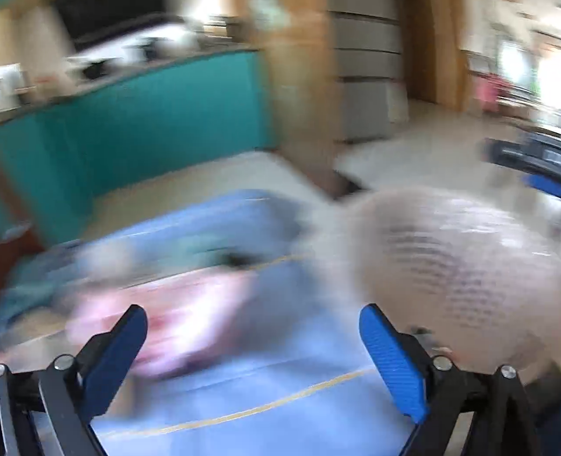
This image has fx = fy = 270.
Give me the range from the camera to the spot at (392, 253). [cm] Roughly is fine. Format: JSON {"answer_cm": 34}
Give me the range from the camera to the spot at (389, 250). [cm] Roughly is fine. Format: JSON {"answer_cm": 34}
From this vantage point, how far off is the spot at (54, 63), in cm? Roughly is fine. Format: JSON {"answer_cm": 126}
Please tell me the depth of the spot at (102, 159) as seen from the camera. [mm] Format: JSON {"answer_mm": 1449}
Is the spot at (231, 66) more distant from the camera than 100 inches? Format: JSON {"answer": false}
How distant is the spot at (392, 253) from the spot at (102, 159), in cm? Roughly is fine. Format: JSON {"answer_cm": 178}
